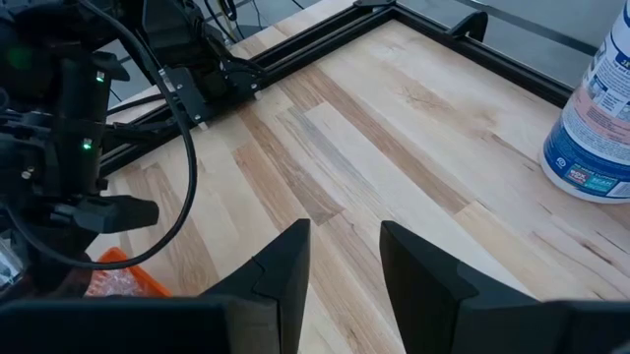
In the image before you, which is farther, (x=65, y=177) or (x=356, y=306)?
(x=356, y=306)

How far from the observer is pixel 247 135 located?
0.515 metres

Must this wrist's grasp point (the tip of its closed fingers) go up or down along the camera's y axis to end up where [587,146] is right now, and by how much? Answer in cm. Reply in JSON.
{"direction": "up", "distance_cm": 5.1}

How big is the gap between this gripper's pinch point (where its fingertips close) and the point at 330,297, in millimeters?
259

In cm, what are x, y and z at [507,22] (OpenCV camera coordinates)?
(125.9, -102.9, 206.8)

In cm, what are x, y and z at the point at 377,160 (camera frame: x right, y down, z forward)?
(8.6, -2.5, 43.8)

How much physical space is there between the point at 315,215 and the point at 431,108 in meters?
0.240

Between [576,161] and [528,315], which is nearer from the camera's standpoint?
[528,315]

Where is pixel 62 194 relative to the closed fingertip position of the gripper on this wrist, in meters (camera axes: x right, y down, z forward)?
(-0.214, -0.006, 0.146)

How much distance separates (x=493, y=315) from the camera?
0.049 m

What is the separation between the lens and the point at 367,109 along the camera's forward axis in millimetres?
498

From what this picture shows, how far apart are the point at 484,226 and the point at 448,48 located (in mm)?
338

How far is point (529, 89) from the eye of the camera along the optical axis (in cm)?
45.5

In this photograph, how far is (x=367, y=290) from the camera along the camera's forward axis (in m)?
0.341

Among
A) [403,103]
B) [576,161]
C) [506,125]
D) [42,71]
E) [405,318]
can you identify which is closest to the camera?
[405,318]

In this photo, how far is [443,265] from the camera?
0.071 metres

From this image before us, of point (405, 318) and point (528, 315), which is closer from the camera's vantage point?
point (528, 315)

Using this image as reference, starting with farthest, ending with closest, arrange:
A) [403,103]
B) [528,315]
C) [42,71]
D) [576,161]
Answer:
[403,103], [576,161], [42,71], [528,315]

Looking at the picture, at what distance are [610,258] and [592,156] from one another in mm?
103

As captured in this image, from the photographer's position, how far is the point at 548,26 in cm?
197.1

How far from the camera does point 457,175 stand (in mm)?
401

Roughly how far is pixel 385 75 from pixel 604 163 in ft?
1.065

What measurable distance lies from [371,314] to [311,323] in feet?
0.207

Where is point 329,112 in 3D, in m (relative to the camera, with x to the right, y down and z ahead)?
(0.023, -0.106, 0.510)

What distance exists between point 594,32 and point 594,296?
230.0cm

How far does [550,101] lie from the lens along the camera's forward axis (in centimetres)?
43.7

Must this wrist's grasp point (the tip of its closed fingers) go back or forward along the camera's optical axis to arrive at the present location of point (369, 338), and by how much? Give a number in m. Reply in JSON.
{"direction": "forward", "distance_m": 0.205}
